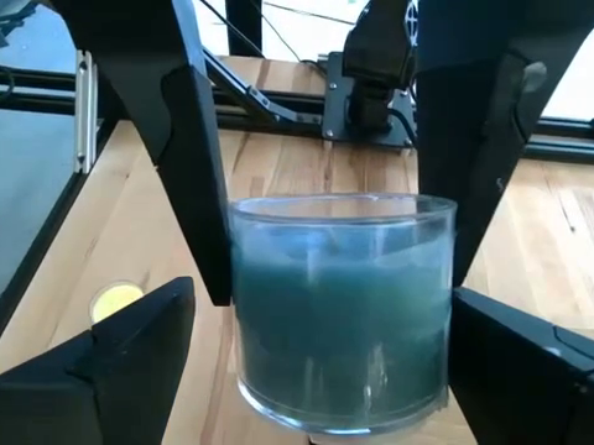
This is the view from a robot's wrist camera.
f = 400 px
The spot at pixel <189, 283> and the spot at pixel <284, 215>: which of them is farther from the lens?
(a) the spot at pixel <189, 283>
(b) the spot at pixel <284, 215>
(a) the spot at pixel <189, 283>
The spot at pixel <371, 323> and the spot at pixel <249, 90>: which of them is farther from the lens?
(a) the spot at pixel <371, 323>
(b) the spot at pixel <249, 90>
(b) the spot at pixel <249, 90>
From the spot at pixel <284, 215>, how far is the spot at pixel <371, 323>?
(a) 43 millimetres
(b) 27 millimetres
(b) 27 millimetres
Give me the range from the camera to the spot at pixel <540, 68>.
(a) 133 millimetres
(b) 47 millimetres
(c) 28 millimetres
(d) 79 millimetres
(d) 79 millimetres
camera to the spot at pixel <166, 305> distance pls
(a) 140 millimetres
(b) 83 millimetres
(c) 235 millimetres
(b) 83 millimetres
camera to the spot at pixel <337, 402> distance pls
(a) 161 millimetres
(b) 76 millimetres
(b) 76 millimetres
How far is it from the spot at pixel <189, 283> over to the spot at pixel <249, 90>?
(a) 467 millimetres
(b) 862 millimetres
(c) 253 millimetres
(a) 467 millimetres
